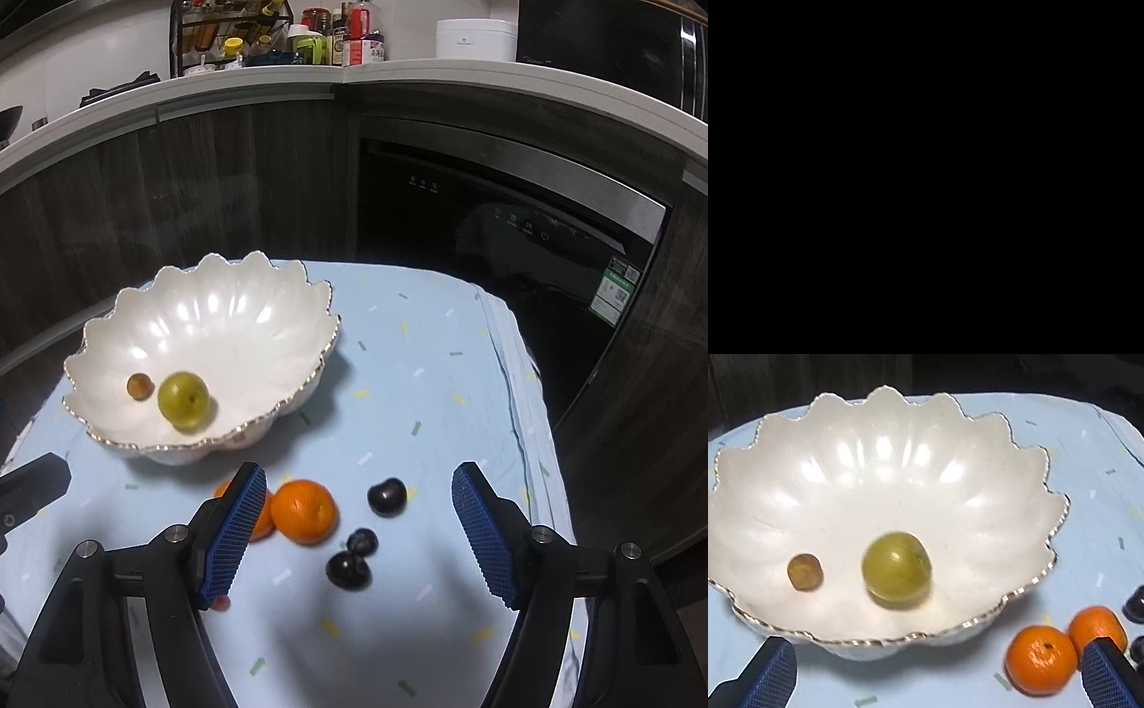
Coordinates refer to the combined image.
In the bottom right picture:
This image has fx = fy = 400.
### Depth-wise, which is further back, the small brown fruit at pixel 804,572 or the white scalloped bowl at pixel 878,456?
the white scalloped bowl

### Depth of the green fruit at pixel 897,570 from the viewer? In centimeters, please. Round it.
roughly 26 cm

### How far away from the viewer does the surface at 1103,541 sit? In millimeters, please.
roughly 333 mm

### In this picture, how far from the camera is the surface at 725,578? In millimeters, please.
roughly 238 mm

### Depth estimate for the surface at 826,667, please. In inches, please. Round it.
roughly 10 in

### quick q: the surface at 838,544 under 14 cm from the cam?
no

